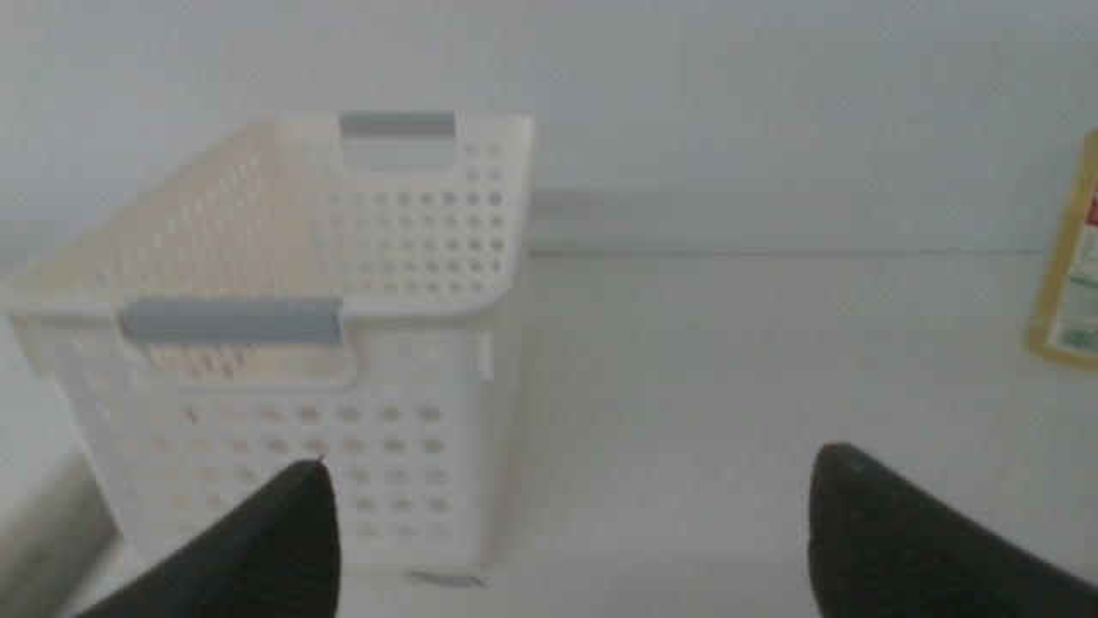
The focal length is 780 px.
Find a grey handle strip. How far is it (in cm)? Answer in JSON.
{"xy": [162, 320], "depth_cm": 26.6}
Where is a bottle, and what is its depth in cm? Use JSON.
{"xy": [1061, 337], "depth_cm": 48.1}
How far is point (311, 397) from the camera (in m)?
0.292
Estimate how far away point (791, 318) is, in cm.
56.4
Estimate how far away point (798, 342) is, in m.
0.533
